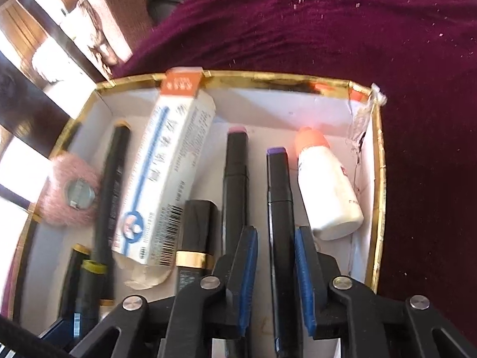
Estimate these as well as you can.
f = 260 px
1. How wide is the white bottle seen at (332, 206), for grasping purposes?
Roughly 26 millimeters.
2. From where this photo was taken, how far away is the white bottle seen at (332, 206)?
Estimated at 120 millimeters.
